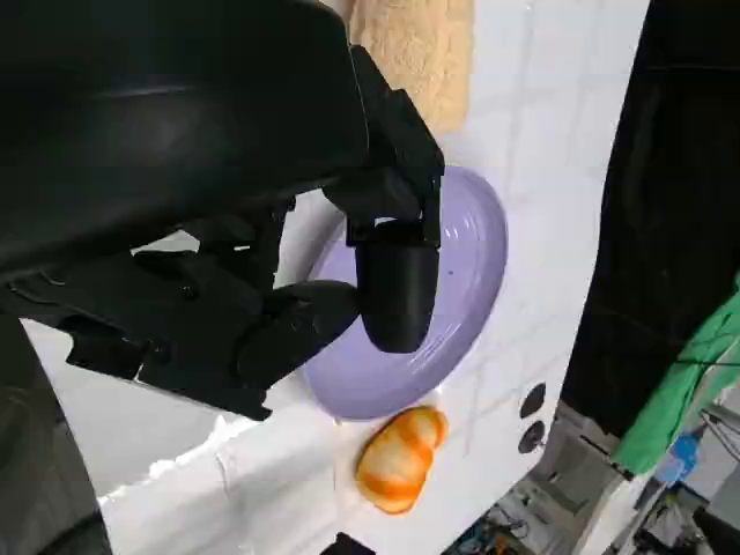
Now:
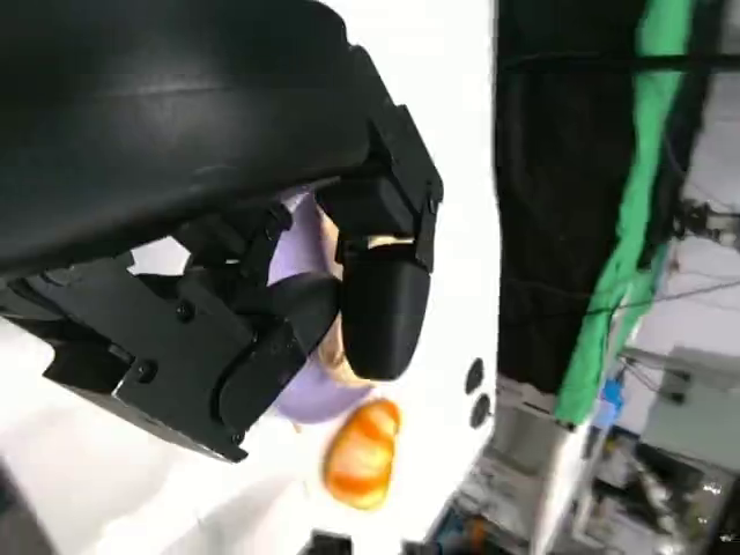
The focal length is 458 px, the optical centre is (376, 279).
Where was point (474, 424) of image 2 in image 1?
[523, 450]
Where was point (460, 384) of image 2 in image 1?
[517, 406]
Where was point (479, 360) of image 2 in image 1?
[542, 385]
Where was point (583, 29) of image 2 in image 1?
out of view
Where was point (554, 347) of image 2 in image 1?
[629, 388]
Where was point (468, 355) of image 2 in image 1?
[532, 379]
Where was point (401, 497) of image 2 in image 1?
[430, 506]
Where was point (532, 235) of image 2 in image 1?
[631, 264]
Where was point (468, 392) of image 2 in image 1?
[523, 416]
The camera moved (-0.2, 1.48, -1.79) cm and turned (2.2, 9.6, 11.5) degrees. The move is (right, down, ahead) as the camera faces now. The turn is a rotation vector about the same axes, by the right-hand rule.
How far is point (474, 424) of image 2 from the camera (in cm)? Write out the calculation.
Same point in image 1: (523, 450)
Lens distortion: small
With the camera's turn undone = (523, 450) rotated by (-2.2, -9.6, -11.5) degrees = (475, 438)
Disparity in y = 438 - 424 = 14 px
Pixels from centre = 438 - 279 = 159 px
Depth = (focal length * move down - pixels from centre * move ahead) / disparity = (458 * 1.48 - 159 * (-1.79)) / 14 = (677.84 - (-284.61)) / 14 = 962.45 / 14 = 68.7 cm
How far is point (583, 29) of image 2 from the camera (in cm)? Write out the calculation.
Same point in image 1: out of view, so can't triangulate
Depth by eye ~ 67.9 cm
